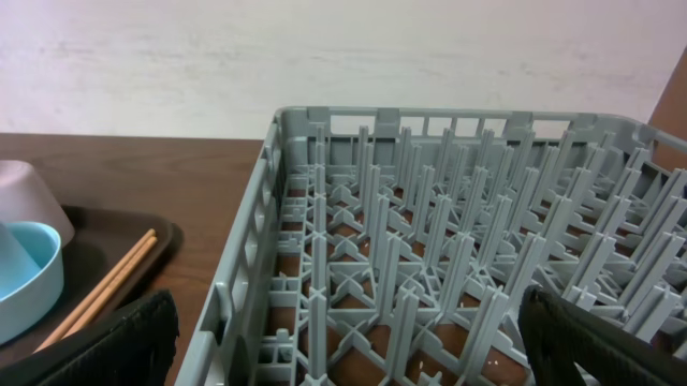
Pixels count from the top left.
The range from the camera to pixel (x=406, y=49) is 53.7 cm.
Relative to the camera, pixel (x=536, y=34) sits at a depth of 52.6 cm.
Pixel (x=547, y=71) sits 55.3 cm from the camera.
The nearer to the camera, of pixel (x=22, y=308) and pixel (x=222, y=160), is pixel (x=22, y=308).
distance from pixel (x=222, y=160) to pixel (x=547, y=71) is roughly 53.4 cm
